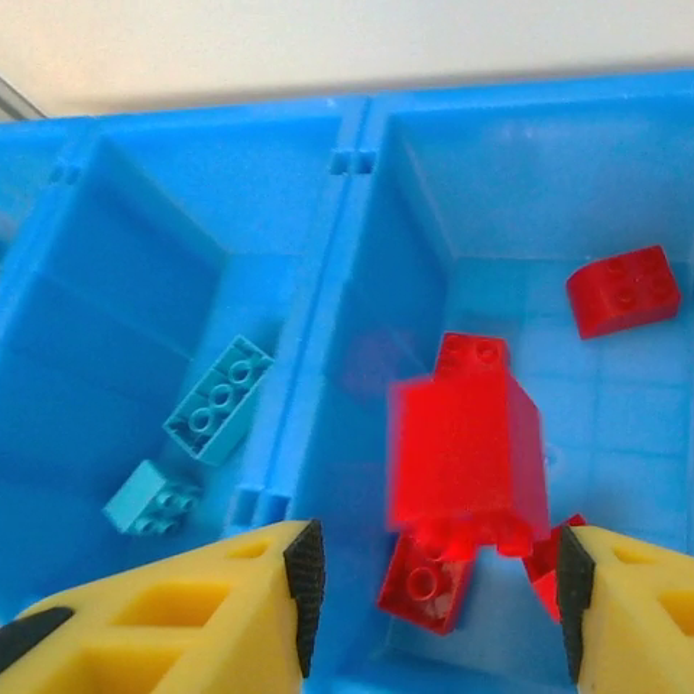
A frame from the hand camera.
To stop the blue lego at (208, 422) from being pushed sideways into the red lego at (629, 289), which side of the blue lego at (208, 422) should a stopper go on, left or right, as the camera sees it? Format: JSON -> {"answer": "right"}
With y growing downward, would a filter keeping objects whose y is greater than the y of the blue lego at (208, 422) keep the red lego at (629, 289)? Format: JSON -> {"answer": "no"}
